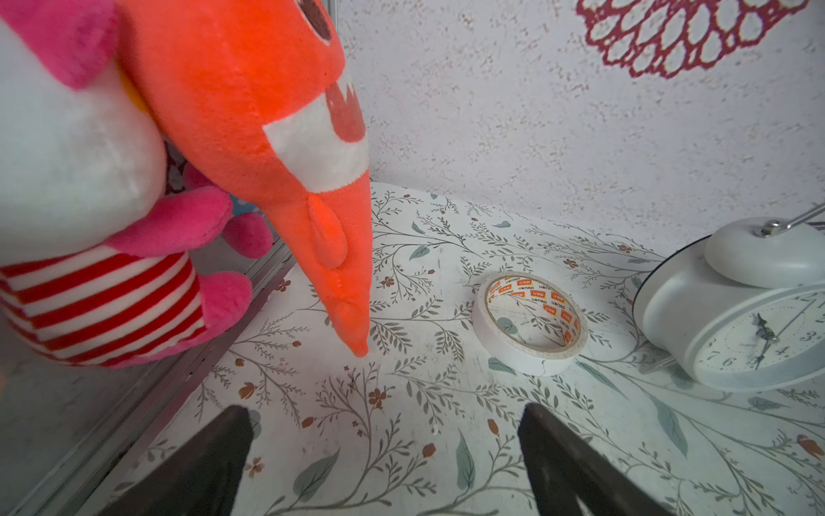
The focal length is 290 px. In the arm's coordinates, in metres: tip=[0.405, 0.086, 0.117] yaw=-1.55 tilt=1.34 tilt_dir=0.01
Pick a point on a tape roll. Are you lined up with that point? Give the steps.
Tape roll: pixel (529, 321)
Going straight down, the gripper lands at: (384, 507)
Gap right in the picture ≈ 0.133 m
Gap up in the picture ≈ 0.128 m
Picture right, in the arm's axes = (cos(yaw), sin(yaw)) = (cos(-1.55), sin(-1.55)) = (0.021, -1.000)
Picture up, in the arm's axes = (-sin(yaw), cos(yaw)) = (1.000, 0.021)
Move = gap right × picture right + gap up × picture up = 0.133 × (0.021, -1.000) + 0.128 × (1.000, 0.021) = (0.131, -0.130) m
Goal = tip + move = (0.405, 0.086) + (0.131, -0.130) = (0.536, -0.044) m
Length of the move = √(0.131² + (-0.130)²) = 0.185 m
Lined up (within 0.02 m)? 0.185 ≥ 0.02, so no
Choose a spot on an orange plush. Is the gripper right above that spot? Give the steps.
Orange plush: pixel (267, 134)
Going straight down, the gripper lands at: (384, 507)
Gap right in the picture ≈ -0.046 m
Gap up in the picture ≈ 0.062 m
Picture right, in the arm's axes = (cos(yaw), sin(yaw)) = (cos(-1.55), sin(-1.55)) = (0.021, -1.000)
Picture up, in the arm's axes = (-sin(yaw), cos(yaw)) = (1.000, 0.021)
Move = gap right × picture right + gap up × picture up = -0.046 × (0.021, -1.000) + 0.062 × (1.000, 0.021) = (0.061, 0.047) m
Goal = tip + move = (0.405, 0.086) + (0.061, 0.047) = (0.466, 0.133) m
Length of the move = √(0.061² + 0.047²) = 0.077 m
Lined up (within 0.02 m)? 0.077 ≥ 0.02, so no
